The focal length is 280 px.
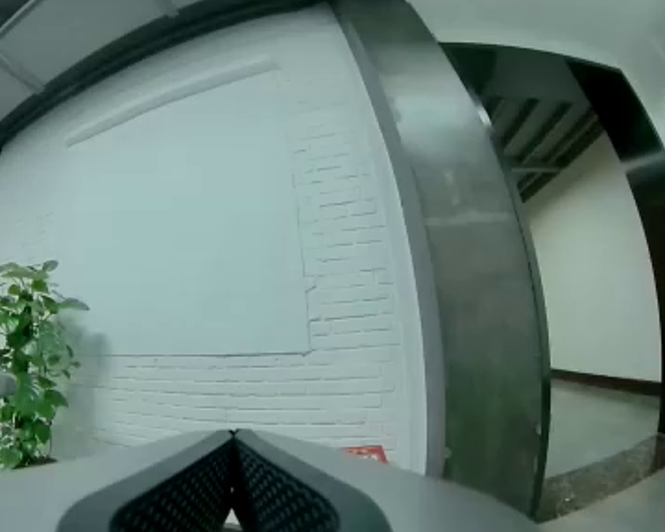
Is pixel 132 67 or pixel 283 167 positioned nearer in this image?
pixel 283 167

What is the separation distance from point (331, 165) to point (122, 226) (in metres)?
1.175

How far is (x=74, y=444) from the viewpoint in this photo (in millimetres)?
954

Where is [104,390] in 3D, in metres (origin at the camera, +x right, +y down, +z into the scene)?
(-1.170, 0.670, 1.047)

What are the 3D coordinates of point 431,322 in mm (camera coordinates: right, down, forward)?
(356, 192, 1018)

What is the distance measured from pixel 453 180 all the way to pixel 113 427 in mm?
1939

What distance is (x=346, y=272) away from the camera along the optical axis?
3.942 ft

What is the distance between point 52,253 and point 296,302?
65.94 inches

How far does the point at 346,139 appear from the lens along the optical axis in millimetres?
1344

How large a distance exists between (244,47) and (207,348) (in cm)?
186.4

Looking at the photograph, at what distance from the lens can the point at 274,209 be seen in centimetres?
126.7

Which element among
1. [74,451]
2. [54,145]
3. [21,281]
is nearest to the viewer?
[21,281]

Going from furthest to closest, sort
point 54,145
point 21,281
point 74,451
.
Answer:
point 54,145 > point 74,451 > point 21,281

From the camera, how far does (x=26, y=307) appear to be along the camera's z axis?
0.788 metres

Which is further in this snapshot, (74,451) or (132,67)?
(132,67)

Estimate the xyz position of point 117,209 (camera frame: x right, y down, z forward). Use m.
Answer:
(-1.212, -0.370, 1.287)

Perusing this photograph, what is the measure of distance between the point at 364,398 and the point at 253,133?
1.356 m

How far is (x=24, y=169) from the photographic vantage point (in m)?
1.423

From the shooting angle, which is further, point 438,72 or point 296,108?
point 296,108

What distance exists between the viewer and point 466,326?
0.936 m

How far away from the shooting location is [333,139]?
134.7 cm

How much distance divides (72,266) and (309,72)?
72.05 inches

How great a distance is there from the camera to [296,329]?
1.145 meters
